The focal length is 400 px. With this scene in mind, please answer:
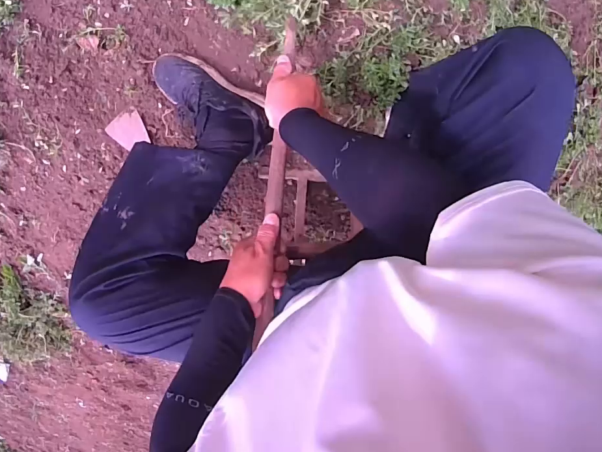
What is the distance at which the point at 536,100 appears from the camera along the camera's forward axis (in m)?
0.32

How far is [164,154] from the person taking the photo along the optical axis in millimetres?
617

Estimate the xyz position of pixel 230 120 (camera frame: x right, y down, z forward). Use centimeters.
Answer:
(-11.6, -17.4, 64.0)

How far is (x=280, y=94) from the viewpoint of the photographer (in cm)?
49.8

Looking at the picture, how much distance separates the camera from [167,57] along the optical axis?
0.64 meters

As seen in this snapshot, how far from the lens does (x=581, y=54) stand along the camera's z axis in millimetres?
683

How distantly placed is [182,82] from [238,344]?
1.499 ft

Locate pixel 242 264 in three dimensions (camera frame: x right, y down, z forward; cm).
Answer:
(-7.1, 4.7, 48.0)

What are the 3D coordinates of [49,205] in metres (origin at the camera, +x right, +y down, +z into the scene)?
(-0.650, -0.040, 0.888)

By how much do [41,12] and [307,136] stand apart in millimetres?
639

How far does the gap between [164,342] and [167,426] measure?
15.9cm

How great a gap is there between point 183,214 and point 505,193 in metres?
0.43

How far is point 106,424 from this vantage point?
1.73 meters

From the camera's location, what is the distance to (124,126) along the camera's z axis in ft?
2.44

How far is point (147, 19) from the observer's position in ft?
2.07

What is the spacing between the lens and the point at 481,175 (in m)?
0.37
